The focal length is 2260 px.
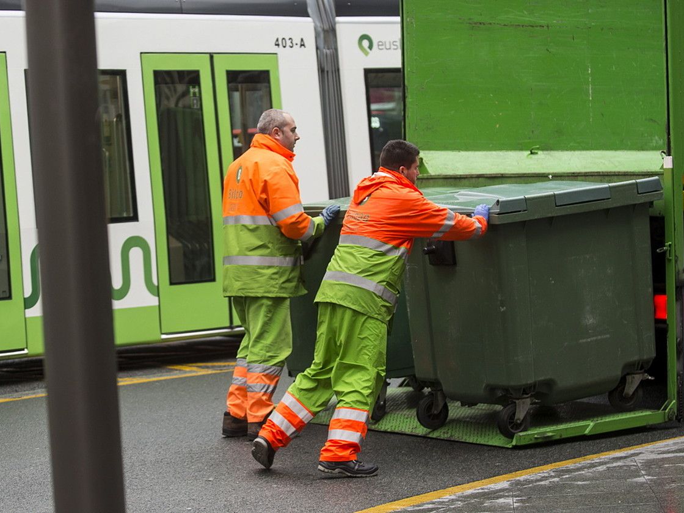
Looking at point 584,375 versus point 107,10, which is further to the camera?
point 107,10

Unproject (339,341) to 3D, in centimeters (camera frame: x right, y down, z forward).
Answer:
(-1, 41, 1105)

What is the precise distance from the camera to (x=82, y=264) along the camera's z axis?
5210mm

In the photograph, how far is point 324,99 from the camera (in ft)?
64.3

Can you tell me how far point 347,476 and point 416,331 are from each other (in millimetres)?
1407

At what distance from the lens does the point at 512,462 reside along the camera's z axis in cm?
1138

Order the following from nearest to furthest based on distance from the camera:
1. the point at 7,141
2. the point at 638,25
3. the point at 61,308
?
1. the point at 61,308
2. the point at 638,25
3. the point at 7,141

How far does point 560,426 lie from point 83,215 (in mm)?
7066

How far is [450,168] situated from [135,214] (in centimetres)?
453

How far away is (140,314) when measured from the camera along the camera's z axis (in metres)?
17.9

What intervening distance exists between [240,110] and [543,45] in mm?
5582

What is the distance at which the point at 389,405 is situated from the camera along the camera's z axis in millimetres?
14024

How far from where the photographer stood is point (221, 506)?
33.4ft

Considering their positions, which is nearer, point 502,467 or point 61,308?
point 61,308

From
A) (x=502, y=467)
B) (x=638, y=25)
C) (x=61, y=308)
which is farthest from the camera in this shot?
(x=638, y=25)

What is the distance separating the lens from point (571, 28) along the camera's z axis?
13501 mm

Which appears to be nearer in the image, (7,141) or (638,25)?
(638,25)

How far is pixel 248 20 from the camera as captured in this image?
18.8m

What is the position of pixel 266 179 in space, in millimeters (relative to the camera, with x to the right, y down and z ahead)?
(-409, -419, 12242)

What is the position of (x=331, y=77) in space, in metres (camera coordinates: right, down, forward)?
(-0.09, -1.55, 19.59)

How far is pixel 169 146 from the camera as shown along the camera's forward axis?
18.2m

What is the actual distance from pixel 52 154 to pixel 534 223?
6358 mm

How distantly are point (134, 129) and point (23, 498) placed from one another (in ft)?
24.9
